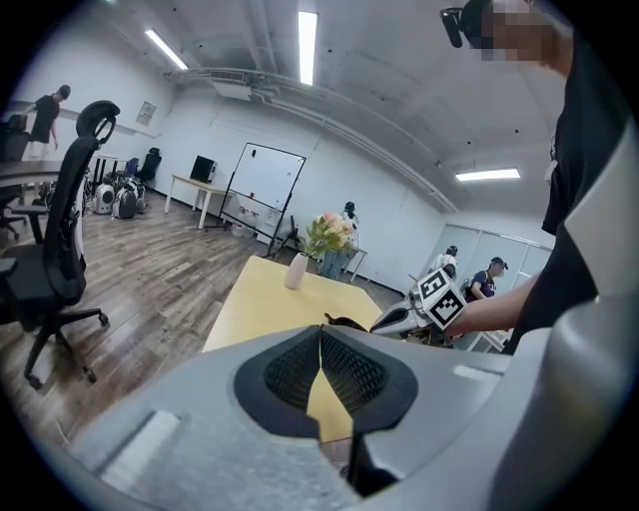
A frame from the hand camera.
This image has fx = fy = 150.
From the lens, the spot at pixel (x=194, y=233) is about 210.9 centimetres away.
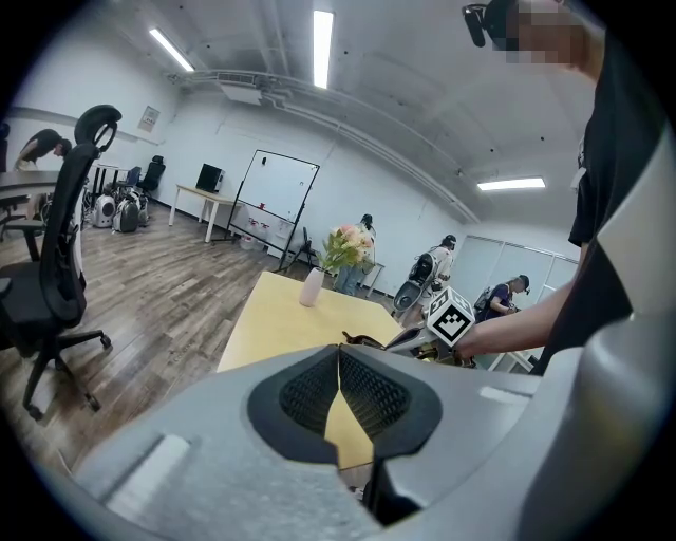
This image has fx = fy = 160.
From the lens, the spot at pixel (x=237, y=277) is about 184.4 centimetres away.
